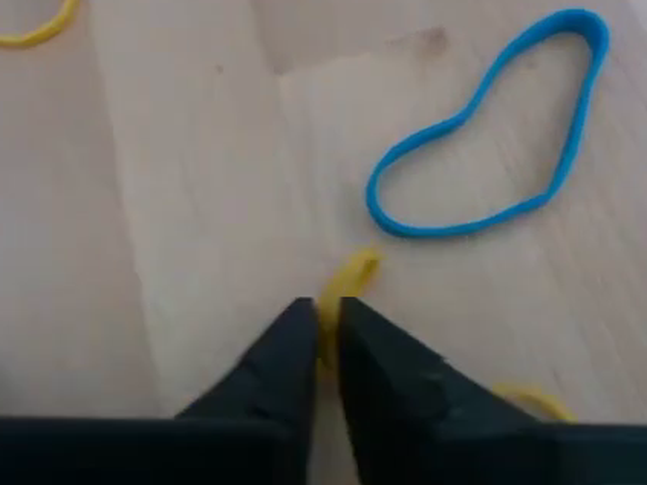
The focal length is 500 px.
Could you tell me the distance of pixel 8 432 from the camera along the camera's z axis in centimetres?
3.3

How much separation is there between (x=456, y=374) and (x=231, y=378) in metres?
0.032

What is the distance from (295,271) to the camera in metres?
0.119

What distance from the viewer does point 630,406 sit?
0.108 m

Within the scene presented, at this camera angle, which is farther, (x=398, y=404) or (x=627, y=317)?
(x=627, y=317)

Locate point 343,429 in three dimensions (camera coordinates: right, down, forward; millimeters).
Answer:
(4, 40, 109)

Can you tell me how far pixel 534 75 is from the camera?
0.129 m

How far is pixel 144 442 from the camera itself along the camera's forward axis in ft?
0.112

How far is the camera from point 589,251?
11.7 cm

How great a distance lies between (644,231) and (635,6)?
6.1cm

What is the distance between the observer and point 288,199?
0.124m

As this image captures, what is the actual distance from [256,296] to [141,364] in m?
0.032

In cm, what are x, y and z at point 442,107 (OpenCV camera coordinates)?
(3.0, -3.4, 12.8)

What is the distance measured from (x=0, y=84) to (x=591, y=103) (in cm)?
16.2

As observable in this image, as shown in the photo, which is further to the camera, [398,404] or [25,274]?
[25,274]

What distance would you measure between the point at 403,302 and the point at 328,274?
0.060 feet

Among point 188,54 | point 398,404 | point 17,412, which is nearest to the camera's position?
point 398,404

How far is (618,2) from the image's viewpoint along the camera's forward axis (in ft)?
0.440

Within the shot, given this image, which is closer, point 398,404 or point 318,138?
point 398,404

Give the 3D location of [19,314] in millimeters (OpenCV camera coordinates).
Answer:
(-77, 18, 119)

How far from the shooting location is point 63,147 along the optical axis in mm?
131

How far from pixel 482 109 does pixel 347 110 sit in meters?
0.034

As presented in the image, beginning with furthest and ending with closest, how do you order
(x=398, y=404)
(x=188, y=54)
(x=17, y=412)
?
1. (x=188, y=54)
2. (x=17, y=412)
3. (x=398, y=404)
